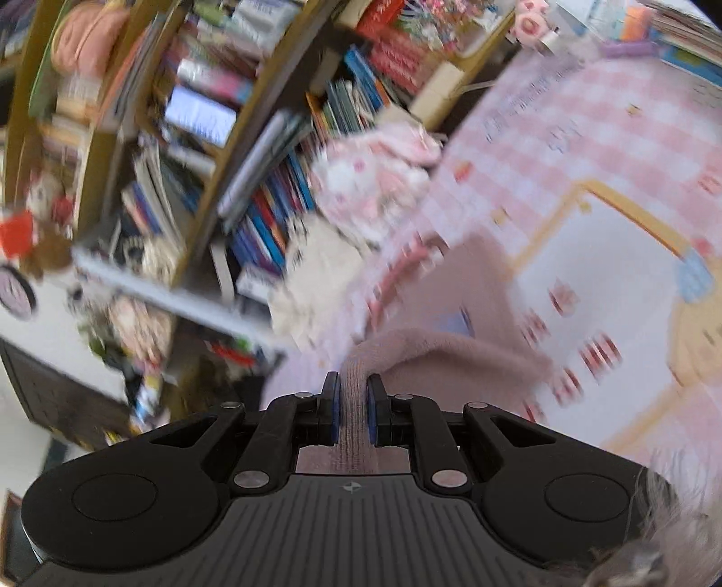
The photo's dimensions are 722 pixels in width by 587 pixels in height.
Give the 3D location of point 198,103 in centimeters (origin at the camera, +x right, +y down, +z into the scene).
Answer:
(-28.3, -36.8, 49.7)

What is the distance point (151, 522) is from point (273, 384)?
2.788 ft

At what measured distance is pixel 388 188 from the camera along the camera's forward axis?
511 millimetres

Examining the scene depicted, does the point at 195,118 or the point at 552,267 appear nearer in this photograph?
the point at 552,267

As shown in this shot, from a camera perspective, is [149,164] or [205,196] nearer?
[149,164]

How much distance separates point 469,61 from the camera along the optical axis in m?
0.45

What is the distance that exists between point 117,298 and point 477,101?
0.92 m

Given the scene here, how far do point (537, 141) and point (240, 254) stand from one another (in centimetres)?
64.3

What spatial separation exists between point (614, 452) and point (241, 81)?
68.4 cm

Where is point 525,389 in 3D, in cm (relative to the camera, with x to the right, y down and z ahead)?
(13.0, 6.5, 22.3)

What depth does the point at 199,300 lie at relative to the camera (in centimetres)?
73.3

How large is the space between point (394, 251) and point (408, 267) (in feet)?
0.22

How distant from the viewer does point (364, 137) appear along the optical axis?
0.48 meters

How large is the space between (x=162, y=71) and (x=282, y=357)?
0.73 metres

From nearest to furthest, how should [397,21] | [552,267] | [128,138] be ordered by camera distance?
[552,267], [397,21], [128,138]

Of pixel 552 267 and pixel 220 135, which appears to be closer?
pixel 552 267

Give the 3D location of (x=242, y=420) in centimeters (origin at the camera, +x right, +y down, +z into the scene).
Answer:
(-3.0, 3.2, 8.4)

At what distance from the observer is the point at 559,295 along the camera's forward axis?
247mm

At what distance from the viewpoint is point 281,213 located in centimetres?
68.3

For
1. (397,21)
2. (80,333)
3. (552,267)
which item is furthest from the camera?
(80,333)

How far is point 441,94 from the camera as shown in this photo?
1.603 ft

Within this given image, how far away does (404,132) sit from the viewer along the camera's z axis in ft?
1.60

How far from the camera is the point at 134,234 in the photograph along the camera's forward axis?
640 millimetres
